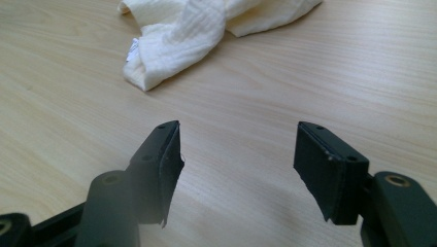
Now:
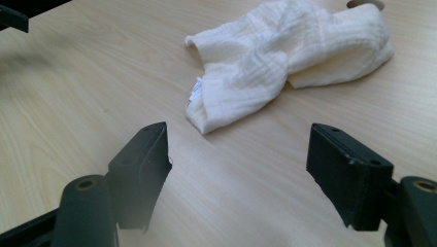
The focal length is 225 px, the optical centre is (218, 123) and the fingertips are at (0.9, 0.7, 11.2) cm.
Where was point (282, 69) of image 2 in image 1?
[219, 13]
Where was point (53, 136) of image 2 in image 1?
out of view
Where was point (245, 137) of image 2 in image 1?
[192, 87]
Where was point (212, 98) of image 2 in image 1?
[151, 53]
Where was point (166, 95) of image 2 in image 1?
[101, 62]
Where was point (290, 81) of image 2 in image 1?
[231, 30]
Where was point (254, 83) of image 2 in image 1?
[193, 33]
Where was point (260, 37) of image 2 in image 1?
out of view
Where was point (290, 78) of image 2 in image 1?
[230, 26]
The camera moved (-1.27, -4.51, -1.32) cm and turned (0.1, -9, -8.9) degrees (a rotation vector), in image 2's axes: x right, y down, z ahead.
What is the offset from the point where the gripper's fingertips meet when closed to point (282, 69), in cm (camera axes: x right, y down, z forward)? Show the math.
In image 1: (219, 13)
Lens distortion: small
Without the rotation = (219, 13) rotated by (-0.1, 9, 8.9) degrees = (272, 16)
Shift in y = 16 - 69 = -53 px
Pixels from centre = 16 - 123 = -107 px
Depth = (focal length · move down - pixels from centre · move ahead) / shift = (225 · (-4.51) - (-107) · (-1.32)) / (-53) = (-1014.75 - 141.24) / (-53) = -1155.99 / (-53) = 21.8 cm
Right of the camera = (x - centre x) · depth / focal length = (282 - 218) · 21.8 / 225 = 6.2 cm
Down from the camera = (y - centre y) · depth / focal length = (69 - 123) · 21.8 / 225 = -5.2 cm
Offset = (right, down, depth) - fingertips = (6.2, -5.2, 21.8) - (0.9, 0.7, 11.2) = (5.3, -5.9, 10.6) cm
Would closing now pinch that exact spot? no
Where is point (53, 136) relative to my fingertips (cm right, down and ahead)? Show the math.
In image 1: out of view, so can't triangulate
Estimated depth ≈ 24.4 cm
Right of the camera ≈ -18.1 cm
Down from the camera ≈ 1.4 cm
Offset = (right, down, depth) - fingertips = (-18.1, 1.4, 24.4) - (0.9, 0.7, 11.2) = (-19.0, 0.7, 13.2) cm
Would closing now pinch that exact spot? no
